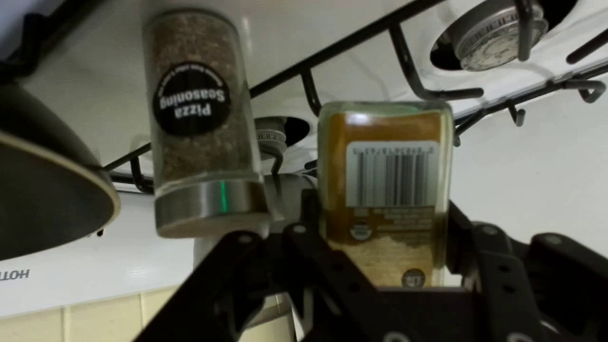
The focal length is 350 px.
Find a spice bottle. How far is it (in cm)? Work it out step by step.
Position in the image: (390, 128)
Opposite edges: (318, 193), (449, 195)
Span in pixels = √((449 − 318)² + (195 − 193)²) = 131 px
True span ≈ 5.1 cm
Depth = focal length × true span ÷ span in pixels = 350 × 5.1 ÷ 131 = 13.6 cm
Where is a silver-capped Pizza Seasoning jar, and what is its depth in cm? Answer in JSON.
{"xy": [200, 152], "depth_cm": 12.7}
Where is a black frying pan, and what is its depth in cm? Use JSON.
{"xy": [42, 199], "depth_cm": 15.7}
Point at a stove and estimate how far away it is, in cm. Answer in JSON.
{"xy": [275, 42], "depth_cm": 18.4}
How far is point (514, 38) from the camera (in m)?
0.249
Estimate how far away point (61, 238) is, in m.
0.187
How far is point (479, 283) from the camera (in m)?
0.090
